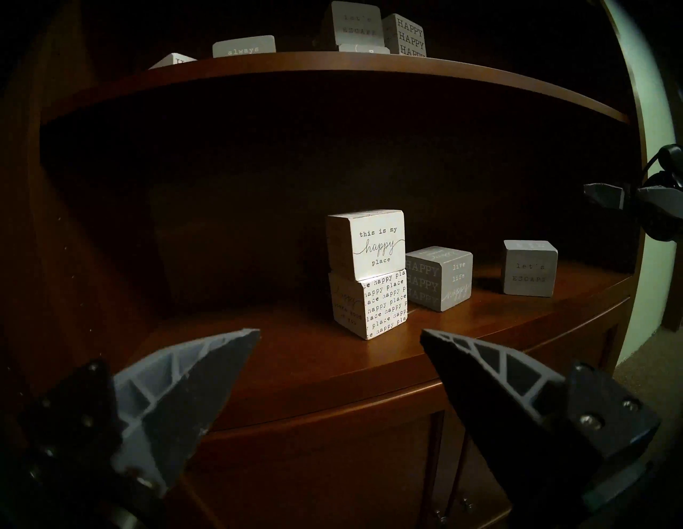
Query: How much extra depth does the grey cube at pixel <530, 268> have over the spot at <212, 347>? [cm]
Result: 28.6 cm
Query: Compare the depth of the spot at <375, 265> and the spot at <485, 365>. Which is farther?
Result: the spot at <375, 265>
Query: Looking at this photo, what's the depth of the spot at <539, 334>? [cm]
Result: 31.9 cm
